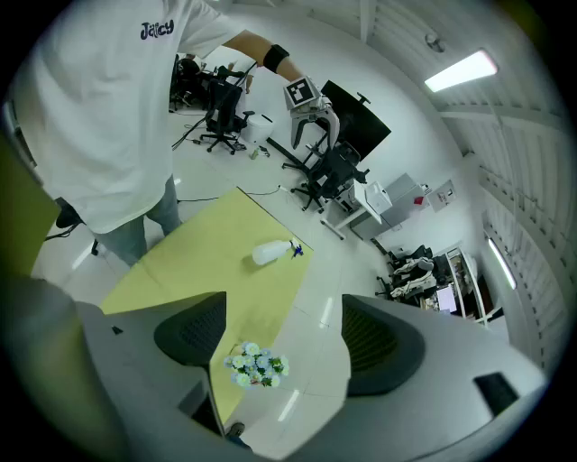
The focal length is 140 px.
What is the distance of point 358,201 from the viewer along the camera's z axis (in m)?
1.67

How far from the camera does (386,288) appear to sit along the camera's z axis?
218.3 centimetres

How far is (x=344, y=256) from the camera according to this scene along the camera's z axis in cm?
213.3

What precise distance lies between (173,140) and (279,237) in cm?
237.6

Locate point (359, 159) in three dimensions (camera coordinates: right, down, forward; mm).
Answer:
(923, -845, 1440)

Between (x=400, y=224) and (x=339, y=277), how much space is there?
197.4 centimetres

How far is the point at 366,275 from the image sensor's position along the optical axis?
219.5 centimetres

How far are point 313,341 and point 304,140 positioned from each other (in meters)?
3.25

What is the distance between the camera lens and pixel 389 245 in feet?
9.39

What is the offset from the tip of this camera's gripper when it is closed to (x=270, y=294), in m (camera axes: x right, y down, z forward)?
(-0.047, 0.230, 0.447)

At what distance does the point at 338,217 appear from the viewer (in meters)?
2.63

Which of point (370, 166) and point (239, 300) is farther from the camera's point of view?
point (370, 166)

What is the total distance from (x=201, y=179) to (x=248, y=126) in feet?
4.93

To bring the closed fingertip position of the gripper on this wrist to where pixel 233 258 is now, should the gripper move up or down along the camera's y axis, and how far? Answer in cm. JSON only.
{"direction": "down", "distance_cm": 7.2}

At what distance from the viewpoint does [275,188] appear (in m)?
2.11

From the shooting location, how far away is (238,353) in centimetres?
34.2

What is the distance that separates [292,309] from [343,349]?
3.029ft

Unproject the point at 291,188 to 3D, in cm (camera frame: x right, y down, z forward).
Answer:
(14.3, -70.6, 232.8)

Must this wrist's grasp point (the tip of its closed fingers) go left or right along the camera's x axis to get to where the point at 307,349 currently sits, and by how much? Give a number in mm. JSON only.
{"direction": "right", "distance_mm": 261}

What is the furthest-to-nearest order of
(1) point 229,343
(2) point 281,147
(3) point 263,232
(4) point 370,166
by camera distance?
(2) point 281,147 → (4) point 370,166 → (3) point 263,232 → (1) point 229,343

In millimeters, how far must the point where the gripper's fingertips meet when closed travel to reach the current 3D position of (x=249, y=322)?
476

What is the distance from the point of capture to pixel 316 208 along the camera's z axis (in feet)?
7.83

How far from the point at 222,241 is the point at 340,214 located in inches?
103.83

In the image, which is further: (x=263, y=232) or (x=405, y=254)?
(x=405, y=254)

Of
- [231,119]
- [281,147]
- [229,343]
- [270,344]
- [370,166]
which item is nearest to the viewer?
[229,343]

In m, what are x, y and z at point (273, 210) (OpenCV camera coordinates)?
(-0.134, -0.245, 1.853)

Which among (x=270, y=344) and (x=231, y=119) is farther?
(x=231, y=119)
